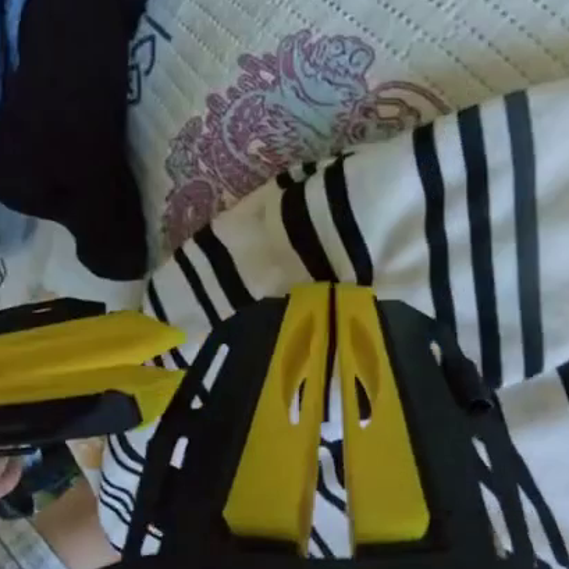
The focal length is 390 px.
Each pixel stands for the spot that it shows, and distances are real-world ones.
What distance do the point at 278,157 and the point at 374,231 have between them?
0.051 metres

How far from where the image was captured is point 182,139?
0.172 meters

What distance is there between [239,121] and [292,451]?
0.418 ft

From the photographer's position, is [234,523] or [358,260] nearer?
[234,523]

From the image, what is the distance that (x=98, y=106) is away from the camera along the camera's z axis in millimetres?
186

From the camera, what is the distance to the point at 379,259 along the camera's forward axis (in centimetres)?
12.1

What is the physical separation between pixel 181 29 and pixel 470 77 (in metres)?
0.129

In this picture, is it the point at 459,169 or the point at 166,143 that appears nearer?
the point at 459,169

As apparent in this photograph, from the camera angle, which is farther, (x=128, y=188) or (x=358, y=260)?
(x=128, y=188)

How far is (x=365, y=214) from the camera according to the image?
0.389 feet

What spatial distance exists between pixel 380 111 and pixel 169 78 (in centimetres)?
10.7

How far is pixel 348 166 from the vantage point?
11.8cm

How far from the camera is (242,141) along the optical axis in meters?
0.153

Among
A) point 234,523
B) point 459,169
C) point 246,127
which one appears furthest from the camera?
point 246,127

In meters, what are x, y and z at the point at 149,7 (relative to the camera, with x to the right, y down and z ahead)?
(-0.071, -0.138, 0.165)

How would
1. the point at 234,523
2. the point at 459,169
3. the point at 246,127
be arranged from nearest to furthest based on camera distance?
the point at 234,523, the point at 459,169, the point at 246,127

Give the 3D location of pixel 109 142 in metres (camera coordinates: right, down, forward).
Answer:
(-0.094, -0.075, 0.192)

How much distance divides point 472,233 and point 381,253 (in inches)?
1.14

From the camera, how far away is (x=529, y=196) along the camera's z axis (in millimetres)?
90

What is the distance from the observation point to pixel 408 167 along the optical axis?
10.7 cm

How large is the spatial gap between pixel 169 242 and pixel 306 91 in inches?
4.08

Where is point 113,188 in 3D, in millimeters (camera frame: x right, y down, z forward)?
(-91, -51, 196)

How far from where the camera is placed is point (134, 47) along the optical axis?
178 millimetres
